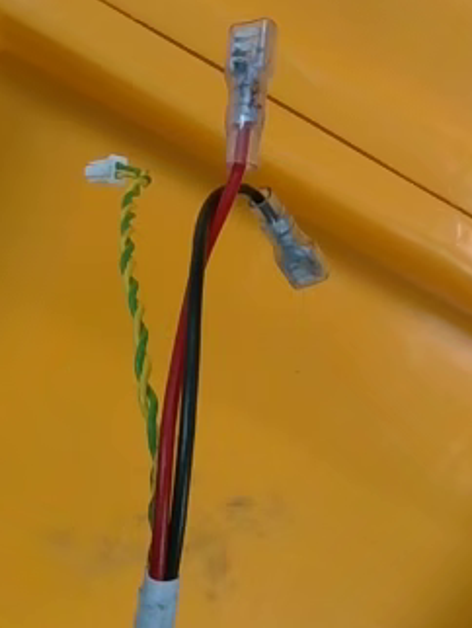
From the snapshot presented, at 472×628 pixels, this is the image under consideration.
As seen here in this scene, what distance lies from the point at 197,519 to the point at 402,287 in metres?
0.121

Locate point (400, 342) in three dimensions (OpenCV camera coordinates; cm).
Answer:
(6.3, 1.1, 30.6)

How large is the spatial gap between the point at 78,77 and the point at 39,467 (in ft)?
0.484

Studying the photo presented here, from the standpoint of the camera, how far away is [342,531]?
0.317 meters

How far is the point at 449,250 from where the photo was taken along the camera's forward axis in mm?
235

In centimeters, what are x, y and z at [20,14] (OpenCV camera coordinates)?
(-5.8, -8.0, 20.7)

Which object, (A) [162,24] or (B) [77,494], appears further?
(B) [77,494]

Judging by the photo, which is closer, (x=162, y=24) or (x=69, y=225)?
(x=162, y=24)

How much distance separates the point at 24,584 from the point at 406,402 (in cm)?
17.1

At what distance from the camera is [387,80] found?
0.942 ft

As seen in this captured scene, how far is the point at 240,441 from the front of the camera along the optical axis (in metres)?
0.305

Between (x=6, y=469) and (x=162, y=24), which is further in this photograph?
(x=6, y=469)

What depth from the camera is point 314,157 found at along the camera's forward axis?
225 millimetres

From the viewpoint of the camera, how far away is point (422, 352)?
0.308 meters

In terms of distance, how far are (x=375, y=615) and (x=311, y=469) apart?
0.074 metres

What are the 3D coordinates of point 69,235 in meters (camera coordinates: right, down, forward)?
(-0.061, -0.029, 0.282)

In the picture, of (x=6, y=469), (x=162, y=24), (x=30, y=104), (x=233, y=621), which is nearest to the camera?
(x=162, y=24)

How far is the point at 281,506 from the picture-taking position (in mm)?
312

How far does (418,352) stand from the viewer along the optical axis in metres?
0.308

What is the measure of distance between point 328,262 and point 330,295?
0.013 meters

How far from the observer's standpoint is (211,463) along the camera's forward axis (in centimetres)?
30.5

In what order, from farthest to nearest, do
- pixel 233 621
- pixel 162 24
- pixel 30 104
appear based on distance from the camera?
pixel 233 621, pixel 30 104, pixel 162 24

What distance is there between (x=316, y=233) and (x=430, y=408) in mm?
85
